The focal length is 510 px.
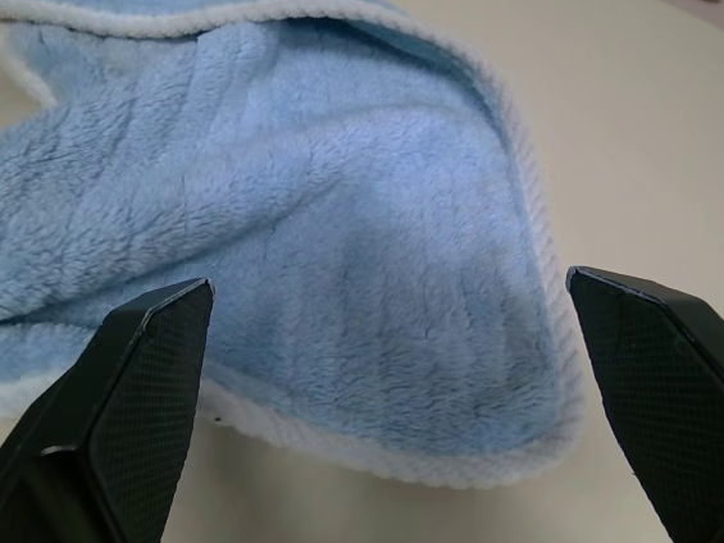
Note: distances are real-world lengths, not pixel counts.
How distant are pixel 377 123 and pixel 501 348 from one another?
0.260 ft

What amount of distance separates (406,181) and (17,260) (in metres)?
0.110

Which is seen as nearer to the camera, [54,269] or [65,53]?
[54,269]

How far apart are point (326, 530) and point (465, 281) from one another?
7.8 cm

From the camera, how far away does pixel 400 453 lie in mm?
122

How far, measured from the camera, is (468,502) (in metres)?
0.119

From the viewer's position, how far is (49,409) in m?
0.059

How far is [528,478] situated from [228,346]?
3.10 inches

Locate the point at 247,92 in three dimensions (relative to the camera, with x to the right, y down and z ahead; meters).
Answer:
(-0.037, -0.058, 0.161)

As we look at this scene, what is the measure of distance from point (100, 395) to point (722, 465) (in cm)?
7.7

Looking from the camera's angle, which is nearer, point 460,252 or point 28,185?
point 28,185

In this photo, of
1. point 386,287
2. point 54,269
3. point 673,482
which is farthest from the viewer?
point 386,287

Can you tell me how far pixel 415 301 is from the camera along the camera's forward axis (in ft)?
0.469

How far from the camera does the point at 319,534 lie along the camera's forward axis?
112 mm

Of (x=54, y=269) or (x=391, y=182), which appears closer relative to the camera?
(x=54, y=269)

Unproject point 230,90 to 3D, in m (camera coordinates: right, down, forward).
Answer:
(-0.041, -0.057, 0.156)

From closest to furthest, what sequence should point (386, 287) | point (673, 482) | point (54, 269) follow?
point (673, 482), point (54, 269), point (386, 287)

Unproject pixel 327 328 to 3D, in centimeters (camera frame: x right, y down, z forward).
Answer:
(-0.9, 1.5, 13.1)

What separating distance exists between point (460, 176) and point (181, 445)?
127 mm

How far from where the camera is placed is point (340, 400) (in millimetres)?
124

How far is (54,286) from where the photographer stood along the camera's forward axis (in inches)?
4.01

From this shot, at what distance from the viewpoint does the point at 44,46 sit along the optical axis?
0.162 meters

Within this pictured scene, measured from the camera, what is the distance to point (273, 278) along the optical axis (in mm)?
133
